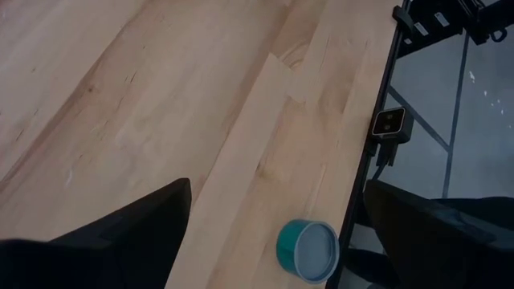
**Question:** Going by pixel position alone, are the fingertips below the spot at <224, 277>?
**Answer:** No.

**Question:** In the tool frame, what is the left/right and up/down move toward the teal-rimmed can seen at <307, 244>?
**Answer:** 4.3 cm to the right / 14.1 cm down.

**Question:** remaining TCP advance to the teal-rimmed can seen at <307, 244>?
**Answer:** 13.4 cm.

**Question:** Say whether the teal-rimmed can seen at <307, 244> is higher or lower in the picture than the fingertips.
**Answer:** Lower.

